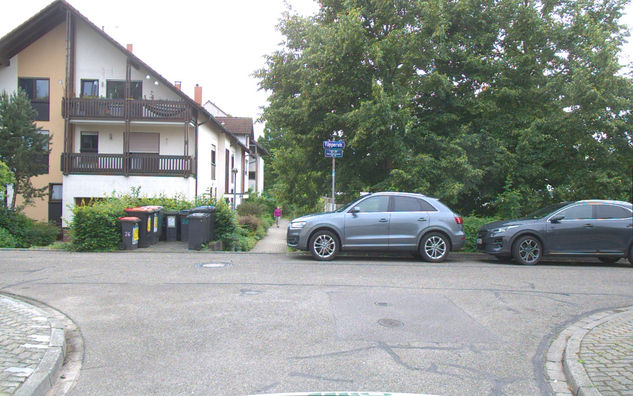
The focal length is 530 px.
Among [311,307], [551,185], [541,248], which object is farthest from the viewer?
[551,185]

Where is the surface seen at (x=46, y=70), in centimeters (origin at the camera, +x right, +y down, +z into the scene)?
(-1512, -652, 2922)

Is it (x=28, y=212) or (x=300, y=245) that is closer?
(x=300, y=245)

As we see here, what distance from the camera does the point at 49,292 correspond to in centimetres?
840

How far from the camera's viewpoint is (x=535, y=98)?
56.5 ft

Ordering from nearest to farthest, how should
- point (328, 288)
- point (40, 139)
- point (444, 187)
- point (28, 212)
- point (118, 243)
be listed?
1. point (328, 288)
2. point (118, 243)
3. point (444, 187)
4. point (40, 139)
5. point (28, 212)

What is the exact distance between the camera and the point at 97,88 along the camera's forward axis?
97.0 feet

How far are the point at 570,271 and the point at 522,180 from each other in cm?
576

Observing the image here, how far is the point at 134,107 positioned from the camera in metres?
28.2

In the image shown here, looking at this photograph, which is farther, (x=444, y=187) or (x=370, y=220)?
(x=444, y=187)

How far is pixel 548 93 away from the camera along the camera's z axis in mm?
16711

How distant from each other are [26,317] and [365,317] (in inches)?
162

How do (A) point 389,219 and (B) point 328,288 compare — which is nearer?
(B) point 328,288

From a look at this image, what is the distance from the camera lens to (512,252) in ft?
40.8

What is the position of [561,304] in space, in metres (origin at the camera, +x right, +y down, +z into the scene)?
(3.54, 1.53, 7.85)

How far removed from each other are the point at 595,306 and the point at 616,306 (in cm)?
36

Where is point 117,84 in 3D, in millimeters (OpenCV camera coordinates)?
(-12180, -6241, 31710)

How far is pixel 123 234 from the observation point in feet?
49.2

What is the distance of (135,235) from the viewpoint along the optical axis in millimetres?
14539

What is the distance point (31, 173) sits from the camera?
24593 millimetres

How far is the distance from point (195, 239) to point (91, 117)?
16708mm

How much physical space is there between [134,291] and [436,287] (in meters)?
4.90

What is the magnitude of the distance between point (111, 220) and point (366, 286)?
335 inches
